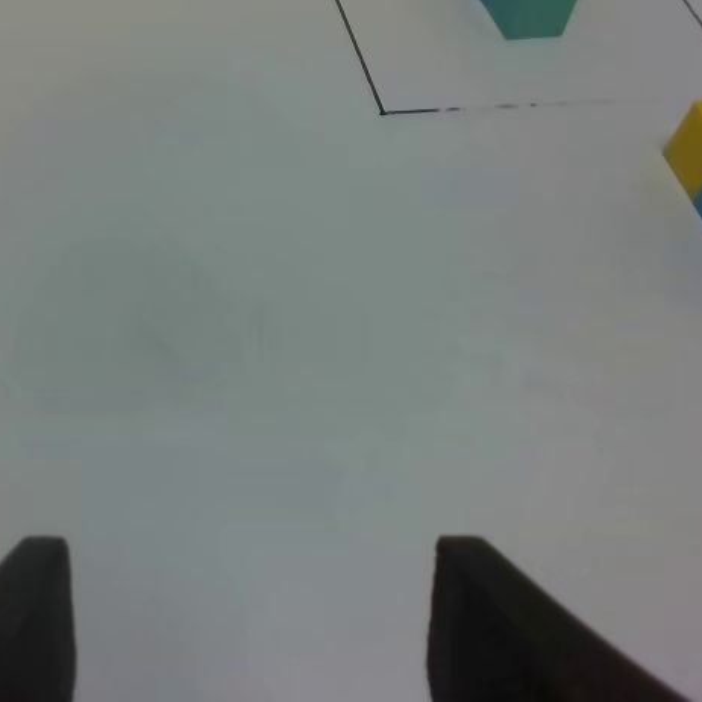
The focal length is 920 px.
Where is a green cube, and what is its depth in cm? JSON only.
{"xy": [528, 5], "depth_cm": 51.3}
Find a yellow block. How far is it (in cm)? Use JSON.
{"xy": [690, 147], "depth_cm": 46.4}
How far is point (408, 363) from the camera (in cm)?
38.1
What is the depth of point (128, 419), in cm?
35.8
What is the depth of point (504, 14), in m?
0.527
